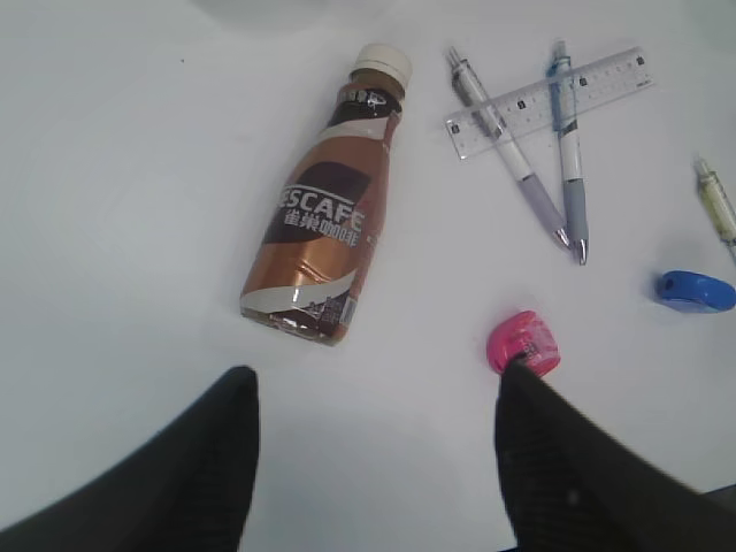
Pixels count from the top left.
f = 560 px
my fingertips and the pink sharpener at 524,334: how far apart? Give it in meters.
Approx. 0.242m
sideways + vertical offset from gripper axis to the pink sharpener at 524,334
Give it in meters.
Right by 0.091m, then down by 0.094m
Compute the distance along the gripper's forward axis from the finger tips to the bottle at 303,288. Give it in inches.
Approx. 5.7in
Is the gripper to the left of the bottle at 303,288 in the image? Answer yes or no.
No
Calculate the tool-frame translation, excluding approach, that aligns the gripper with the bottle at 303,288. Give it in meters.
Left by 0.035m, then down by 0.038m
